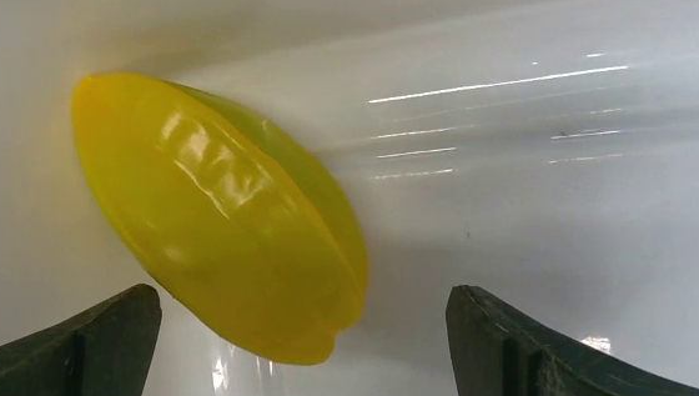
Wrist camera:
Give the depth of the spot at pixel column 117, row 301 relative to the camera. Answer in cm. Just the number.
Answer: 12.1
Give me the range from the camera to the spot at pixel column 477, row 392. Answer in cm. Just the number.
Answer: 12.0
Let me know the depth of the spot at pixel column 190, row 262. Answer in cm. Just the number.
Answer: 13.2
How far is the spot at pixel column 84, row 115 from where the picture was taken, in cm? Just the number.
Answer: 13.6
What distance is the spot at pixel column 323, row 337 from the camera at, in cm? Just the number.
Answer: 14.0
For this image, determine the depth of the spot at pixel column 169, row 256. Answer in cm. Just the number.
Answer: 13.3
